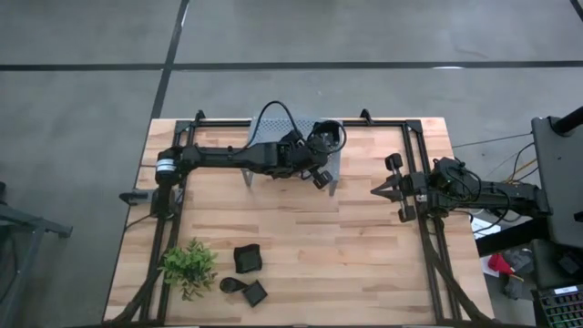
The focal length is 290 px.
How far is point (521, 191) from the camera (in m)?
0.78
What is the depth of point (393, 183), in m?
0.79
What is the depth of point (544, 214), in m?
0.81
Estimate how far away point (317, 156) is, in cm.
69.6
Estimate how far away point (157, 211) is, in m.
0.92
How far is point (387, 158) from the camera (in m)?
0.83
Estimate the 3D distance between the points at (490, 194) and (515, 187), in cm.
6.9
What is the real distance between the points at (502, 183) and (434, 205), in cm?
18.8
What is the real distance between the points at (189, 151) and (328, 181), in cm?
36.4
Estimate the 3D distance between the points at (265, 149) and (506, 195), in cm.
66.2
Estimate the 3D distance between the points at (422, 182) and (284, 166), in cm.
35.2
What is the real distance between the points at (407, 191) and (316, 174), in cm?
25.2
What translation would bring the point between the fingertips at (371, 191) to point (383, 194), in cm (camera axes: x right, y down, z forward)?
3.0, 0.7, -0.7
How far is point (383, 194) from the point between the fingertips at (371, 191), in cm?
3.4
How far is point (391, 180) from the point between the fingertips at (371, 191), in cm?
6.2
